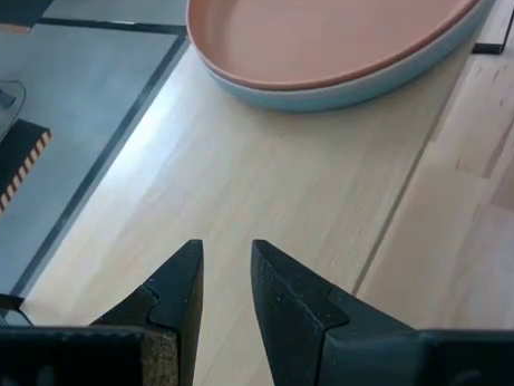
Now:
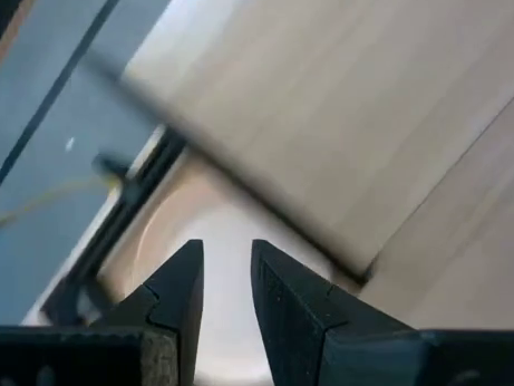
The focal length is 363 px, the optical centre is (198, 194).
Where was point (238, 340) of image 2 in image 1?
out of view
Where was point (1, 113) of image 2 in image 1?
out of view
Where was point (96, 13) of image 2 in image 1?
[78, 182]
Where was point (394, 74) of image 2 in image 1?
hidden
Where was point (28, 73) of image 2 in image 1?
[13, 240]
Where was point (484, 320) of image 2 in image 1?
out of view
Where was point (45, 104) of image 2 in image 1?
[27, 269]
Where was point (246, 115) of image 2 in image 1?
hidden
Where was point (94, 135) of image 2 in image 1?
hidden
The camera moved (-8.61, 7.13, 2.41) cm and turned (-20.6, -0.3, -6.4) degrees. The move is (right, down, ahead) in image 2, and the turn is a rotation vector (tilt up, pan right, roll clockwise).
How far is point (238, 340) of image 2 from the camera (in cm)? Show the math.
Same point in image 1: out of view, so can't triangulate
Estimated depth ≈ 32.8 cm
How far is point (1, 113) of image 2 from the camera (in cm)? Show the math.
Same point in image 1: out of view, so can't triangulate
Estimated depth ≈ 190.5 cm
